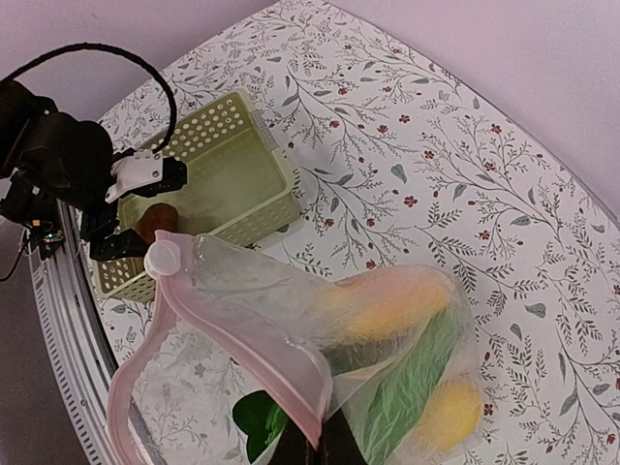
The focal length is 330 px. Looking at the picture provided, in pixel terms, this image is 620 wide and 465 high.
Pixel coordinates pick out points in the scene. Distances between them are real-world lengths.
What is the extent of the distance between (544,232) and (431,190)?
16.9 centimetres

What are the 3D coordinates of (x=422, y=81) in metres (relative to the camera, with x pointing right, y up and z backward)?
(0.187, 0.250, -0.496)

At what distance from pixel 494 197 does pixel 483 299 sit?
0.142 meters

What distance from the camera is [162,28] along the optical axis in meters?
0.624

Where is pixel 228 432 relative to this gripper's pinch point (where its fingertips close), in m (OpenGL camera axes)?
(-0.103, -0.195, -0.250)

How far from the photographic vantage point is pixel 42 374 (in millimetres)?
414

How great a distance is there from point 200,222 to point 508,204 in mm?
433

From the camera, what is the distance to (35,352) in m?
0.434

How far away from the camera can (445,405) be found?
276 mm

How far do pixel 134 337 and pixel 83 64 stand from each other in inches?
23.99

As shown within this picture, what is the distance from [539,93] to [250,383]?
1.829 feet

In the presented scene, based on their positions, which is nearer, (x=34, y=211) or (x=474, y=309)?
(x=474, y=309)

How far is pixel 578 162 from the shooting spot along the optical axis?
0.377 metres

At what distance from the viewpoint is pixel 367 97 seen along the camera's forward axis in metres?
0.502

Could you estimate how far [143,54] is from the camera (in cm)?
64.4

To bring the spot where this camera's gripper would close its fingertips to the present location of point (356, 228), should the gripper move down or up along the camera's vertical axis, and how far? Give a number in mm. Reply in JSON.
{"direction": "up", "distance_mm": 55}

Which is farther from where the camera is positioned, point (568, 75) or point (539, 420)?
point (568, 75)

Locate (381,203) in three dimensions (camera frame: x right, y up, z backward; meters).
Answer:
(0.091, 0.035, -0.425)

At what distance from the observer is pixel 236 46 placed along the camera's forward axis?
632 millimetres

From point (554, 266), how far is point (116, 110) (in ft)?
2.879

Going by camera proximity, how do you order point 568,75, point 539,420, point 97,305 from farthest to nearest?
point 97,305 → point 568,75 → point 539,420

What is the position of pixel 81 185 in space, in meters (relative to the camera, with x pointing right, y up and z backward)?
(-0.197, 0.039, -0.235)

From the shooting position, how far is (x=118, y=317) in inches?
17.02

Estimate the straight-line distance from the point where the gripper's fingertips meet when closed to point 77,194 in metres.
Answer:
0.329

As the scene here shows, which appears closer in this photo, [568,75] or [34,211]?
[568,75]

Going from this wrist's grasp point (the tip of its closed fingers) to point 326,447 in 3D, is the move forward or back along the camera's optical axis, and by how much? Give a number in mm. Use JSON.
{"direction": "back", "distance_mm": 31}

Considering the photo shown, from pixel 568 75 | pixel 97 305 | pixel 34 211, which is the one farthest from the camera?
pixel 34 211
